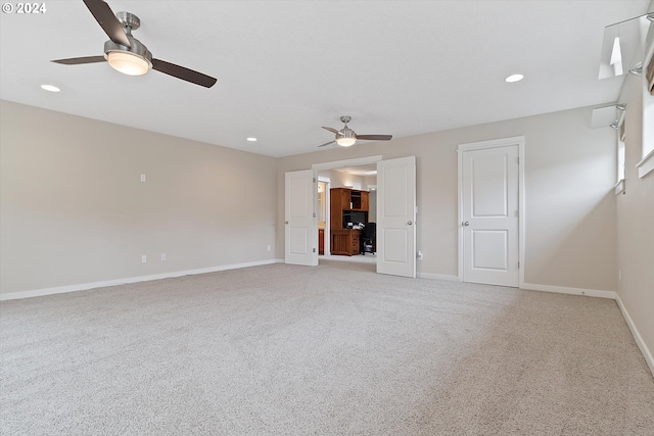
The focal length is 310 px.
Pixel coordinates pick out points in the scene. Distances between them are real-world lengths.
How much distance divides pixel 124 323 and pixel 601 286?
18.7 ft

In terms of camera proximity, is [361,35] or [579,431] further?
[361,35]

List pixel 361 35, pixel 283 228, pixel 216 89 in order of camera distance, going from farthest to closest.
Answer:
pixel 283 228 → pixel 216 89 → pixel 361 35

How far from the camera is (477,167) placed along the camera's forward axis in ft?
16.3

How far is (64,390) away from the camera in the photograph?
1.83 m

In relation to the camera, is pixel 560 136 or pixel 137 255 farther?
pixel 137 255

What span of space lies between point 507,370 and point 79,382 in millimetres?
2756

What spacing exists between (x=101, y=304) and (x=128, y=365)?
208 centimetres

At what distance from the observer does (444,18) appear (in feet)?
7.81

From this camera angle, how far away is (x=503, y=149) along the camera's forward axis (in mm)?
4750

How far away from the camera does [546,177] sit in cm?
440

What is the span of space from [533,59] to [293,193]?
17.0 ft

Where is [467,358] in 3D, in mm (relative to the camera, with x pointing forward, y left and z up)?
(2238, -1017, -1020)

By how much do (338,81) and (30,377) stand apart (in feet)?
11.7

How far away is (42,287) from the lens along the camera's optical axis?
4285mm

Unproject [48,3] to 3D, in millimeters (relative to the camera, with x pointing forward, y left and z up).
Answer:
(2223, 2001, 1542)

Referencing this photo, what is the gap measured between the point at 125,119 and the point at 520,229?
624 cm

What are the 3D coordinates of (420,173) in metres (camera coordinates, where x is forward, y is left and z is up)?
(5.58, -1.69, 0.81)

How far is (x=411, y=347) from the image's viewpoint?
244 centimetres

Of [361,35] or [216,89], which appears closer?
[361,35]

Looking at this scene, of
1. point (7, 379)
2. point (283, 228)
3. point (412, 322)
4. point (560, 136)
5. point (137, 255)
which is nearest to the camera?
point (7, 379)

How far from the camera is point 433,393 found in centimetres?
178

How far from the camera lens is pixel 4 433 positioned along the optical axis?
1.46 meters
